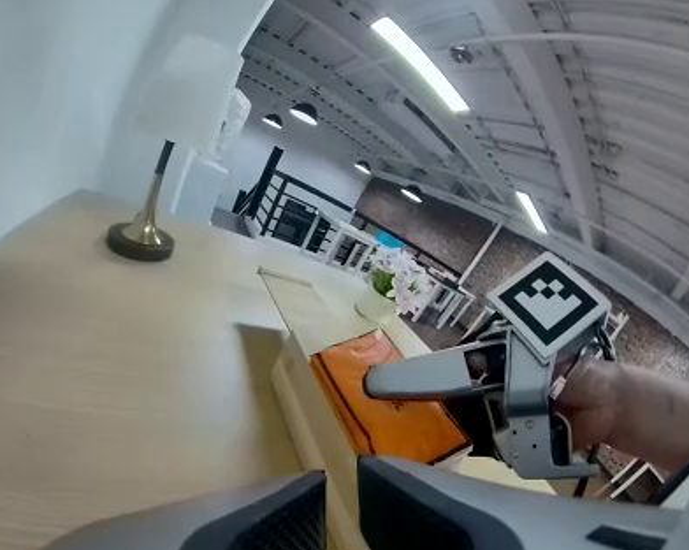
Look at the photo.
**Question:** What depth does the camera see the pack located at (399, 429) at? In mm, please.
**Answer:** 176

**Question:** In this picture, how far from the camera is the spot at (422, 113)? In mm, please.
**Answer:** 3717

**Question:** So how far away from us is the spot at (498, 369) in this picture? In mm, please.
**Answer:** 164

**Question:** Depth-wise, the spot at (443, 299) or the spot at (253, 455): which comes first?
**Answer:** spot at (253, 455)

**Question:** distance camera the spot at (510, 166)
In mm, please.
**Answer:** 3678

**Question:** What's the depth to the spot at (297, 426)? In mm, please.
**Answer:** 239

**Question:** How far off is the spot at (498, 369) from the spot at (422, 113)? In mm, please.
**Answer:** 4457

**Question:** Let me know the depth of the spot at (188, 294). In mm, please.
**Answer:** 403

